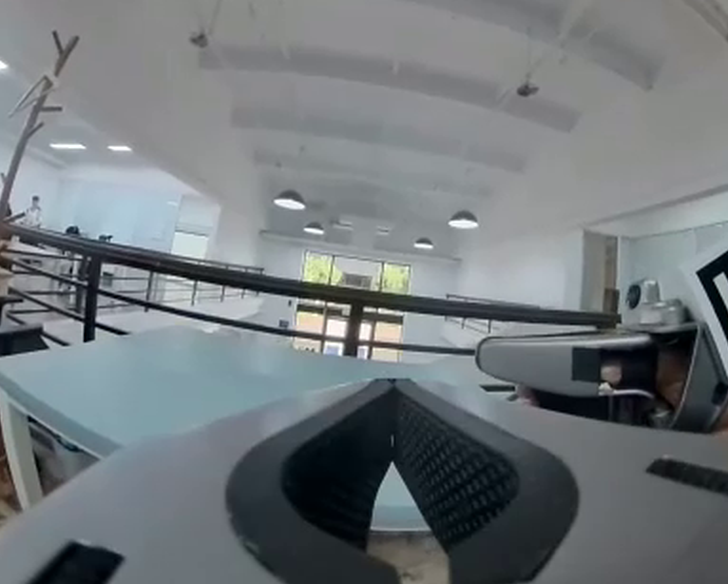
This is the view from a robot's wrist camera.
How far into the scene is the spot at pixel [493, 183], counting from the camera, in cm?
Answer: 527.3
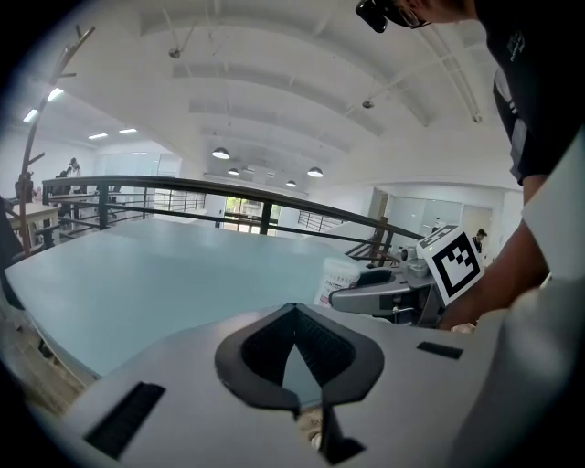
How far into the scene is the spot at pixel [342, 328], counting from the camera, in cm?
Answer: 7.1
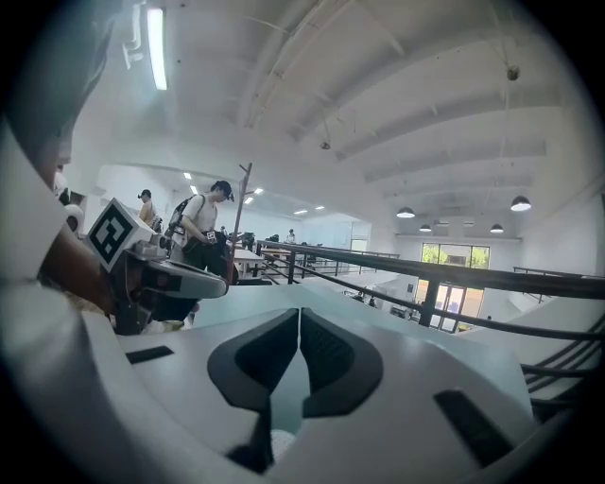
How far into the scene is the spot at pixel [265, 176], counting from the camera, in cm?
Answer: 318.6
